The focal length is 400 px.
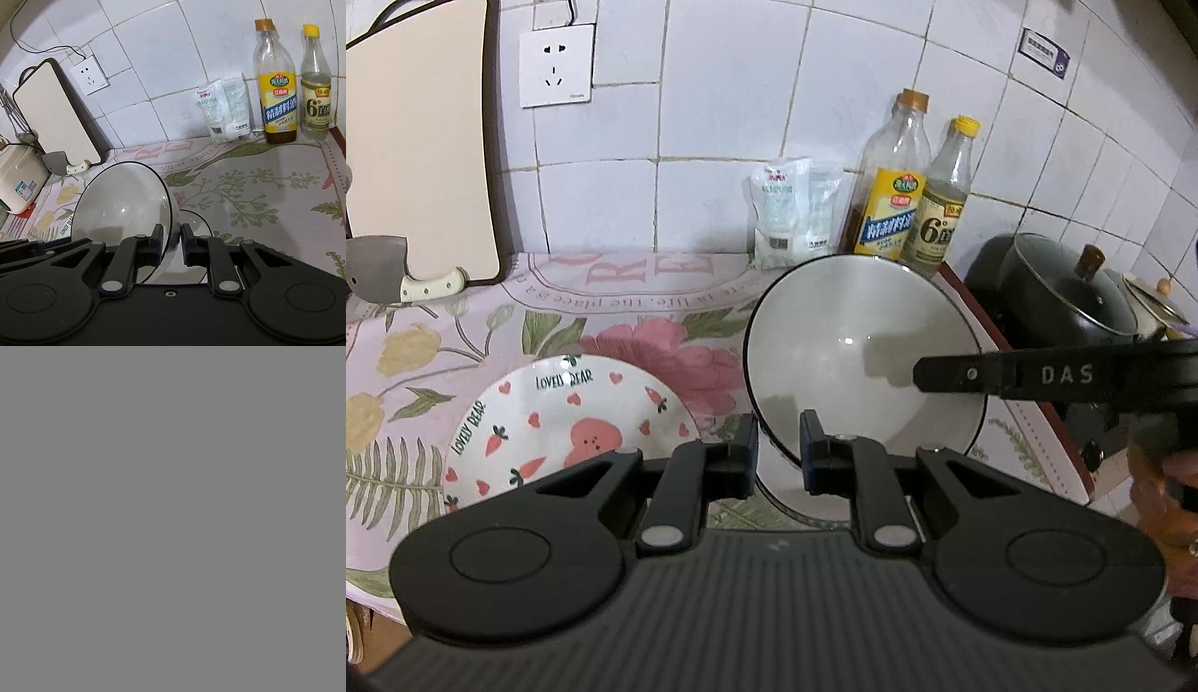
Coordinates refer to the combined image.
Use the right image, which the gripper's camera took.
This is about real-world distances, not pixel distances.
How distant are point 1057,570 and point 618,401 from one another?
0.299m

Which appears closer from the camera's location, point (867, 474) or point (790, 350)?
point (867, 474)

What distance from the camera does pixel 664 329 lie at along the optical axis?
1.310 feet

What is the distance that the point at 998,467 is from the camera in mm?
330

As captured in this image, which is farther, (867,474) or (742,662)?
(867,474)

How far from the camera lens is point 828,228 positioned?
0.495 metres

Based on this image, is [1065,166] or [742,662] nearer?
[742,662]

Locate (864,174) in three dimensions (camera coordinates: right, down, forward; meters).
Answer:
(0.115, -0.197, 0.472)

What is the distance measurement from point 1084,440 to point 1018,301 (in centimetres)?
24.4

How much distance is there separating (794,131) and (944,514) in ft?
1.493

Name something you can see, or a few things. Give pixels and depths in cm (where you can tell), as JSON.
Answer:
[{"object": "white-tiled wall", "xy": [719, 107], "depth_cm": 39.6}, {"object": "cleaver", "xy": [379, 272]}, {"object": "lidded black pot", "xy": [1060, 293], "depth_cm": 41.4}, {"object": "socket", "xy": [557, 67], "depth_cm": 30.8}]

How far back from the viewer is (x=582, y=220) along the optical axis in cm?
45.0

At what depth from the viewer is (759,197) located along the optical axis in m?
0.452

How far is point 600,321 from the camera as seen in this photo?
0.394 metres

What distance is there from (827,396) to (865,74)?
397 millimetres

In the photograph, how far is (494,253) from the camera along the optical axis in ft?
1.257

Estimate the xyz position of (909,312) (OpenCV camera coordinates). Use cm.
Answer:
(7.2, -0.9, 20.4)

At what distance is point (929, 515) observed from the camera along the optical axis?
0.077m
